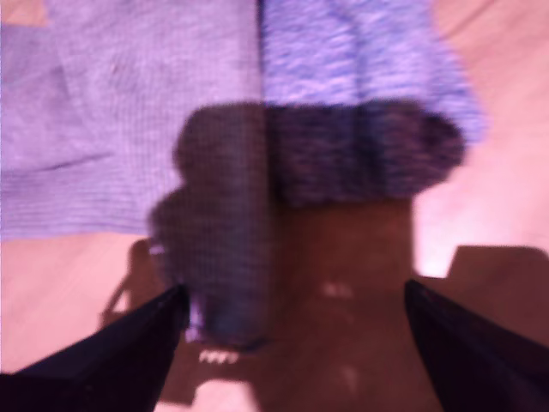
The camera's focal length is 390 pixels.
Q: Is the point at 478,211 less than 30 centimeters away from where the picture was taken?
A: Yes.
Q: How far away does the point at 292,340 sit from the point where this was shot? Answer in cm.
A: 14.4 centimeters.
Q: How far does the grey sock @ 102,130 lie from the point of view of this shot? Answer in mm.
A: 138 millimeters.
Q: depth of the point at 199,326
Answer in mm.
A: 127 millimeters.
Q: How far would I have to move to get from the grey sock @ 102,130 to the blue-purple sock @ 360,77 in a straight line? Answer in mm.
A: 91 millimeters.
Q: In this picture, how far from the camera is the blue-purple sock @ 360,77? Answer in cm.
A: 12.6 centimeters.
